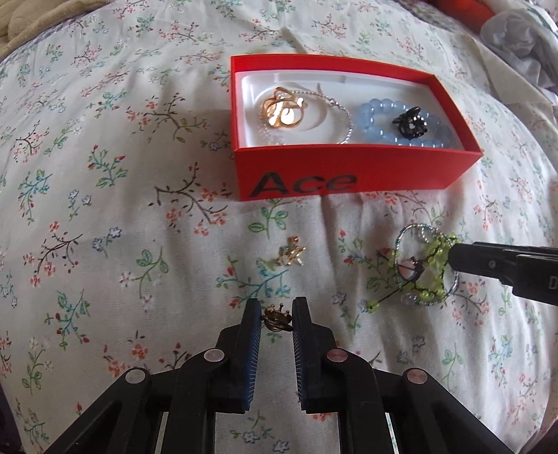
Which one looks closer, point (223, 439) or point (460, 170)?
point (223, 439)

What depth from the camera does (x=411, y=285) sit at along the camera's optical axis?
0.518 ft

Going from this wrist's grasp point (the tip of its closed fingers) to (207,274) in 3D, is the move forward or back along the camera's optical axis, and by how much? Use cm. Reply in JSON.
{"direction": "forward", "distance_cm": 2.1}

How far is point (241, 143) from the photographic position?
0.440 ft

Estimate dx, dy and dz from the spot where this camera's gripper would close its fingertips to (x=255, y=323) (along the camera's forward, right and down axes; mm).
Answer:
(-28, -10, 2)

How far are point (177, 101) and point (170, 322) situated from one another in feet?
0.605

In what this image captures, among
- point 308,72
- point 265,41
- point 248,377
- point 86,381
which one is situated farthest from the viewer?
point 265,41

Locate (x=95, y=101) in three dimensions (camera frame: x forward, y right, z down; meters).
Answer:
(0.189, -0.195, -0.141)

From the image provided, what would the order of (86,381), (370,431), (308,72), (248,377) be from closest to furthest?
(370,431) < (248,377) < (86,381) < (308,72)

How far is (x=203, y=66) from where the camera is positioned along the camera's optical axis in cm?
22.2

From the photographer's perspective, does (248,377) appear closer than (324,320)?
Yes

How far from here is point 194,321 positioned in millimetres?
141

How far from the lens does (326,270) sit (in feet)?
0.536

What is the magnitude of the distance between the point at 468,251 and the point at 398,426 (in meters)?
0.122

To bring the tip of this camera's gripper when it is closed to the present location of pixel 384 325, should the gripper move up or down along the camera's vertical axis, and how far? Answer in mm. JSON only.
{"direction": "down", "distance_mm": 25}

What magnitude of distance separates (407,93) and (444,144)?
0.057 metres

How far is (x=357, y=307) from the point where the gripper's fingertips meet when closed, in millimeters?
58

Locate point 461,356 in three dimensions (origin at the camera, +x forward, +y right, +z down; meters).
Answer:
(0.136, 0.133, 0.089)

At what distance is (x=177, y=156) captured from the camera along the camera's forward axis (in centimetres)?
17.5

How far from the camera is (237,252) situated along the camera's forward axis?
159 millimetres

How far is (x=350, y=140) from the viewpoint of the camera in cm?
15.6

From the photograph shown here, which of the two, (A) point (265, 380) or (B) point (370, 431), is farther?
(A) point (265, 380)

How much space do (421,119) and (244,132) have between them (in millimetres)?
129

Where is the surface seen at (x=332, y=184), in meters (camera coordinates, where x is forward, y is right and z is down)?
(0.168, 0.035, -0.034)

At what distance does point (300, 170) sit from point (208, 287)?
90 mm

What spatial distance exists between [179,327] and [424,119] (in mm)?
231

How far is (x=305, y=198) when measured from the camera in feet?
0.592
